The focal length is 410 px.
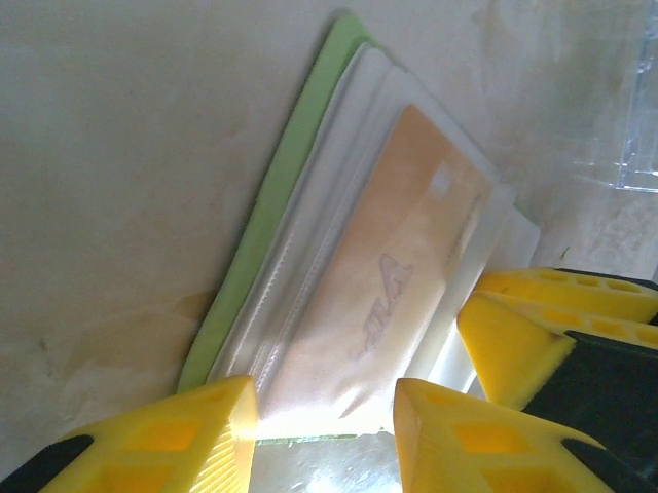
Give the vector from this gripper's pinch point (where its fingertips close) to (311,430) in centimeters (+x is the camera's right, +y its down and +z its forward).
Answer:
(-0.4, 1.7, 2.1)

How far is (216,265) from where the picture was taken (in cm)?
8.5

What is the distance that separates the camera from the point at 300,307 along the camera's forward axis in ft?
0.32

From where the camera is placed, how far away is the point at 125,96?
6.4 cm

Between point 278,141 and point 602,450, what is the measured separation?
0.08m

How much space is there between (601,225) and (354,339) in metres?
0.24

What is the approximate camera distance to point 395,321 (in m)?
0.12

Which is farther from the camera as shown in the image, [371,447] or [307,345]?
[371,447]

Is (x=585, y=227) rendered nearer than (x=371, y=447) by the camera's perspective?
No

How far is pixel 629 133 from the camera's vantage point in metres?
0.24

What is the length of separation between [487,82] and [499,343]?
8.3 cm

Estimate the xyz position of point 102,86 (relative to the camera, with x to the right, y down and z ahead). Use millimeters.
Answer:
(-34, -25, 61)

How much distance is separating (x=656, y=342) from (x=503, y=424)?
0.237ft

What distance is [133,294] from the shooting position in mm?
75

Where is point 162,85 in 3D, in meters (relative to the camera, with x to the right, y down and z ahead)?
(-0.027, -0.027, 0.067)

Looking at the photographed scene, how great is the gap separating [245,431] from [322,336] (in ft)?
0.10

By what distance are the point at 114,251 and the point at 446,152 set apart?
0.283 ft

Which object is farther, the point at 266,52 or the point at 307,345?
the point at 307,345

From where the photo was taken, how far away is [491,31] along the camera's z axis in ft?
0.40

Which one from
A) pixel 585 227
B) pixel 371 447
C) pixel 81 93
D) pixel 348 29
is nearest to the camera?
pixel 81 93

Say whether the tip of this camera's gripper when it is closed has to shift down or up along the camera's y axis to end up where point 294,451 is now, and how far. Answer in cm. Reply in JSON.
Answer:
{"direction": "down", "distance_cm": 2.8}

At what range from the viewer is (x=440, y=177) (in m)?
0.11

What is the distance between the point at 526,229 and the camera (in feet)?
0.61

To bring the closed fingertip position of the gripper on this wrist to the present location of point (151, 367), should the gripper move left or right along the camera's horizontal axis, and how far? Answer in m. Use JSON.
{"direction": "left", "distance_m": 0.036}

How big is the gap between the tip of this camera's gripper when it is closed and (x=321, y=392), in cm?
1.7

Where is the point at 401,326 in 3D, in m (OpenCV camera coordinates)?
(0.024, 0.023, 0.124)

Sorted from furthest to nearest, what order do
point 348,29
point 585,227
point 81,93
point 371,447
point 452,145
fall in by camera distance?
point 585,227, point 371,447, point 452,145, point 348,29, point 81,93
